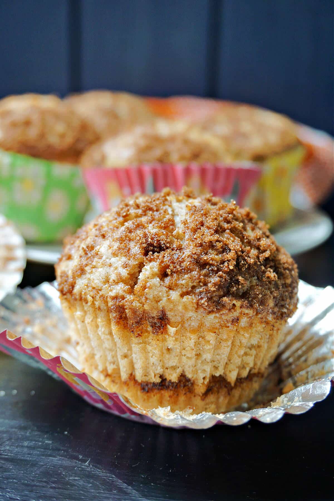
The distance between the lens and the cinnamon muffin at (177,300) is twenty-two centimetres.
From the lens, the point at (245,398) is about twenty-four centimetres away.
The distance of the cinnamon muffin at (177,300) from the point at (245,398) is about five centimetres.
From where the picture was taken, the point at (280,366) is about twenty-six centimetres away.
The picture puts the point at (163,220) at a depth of twenty-four centimetres.
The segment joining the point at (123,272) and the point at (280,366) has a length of seven centimetres.
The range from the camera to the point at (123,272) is twenty-three centimetres.
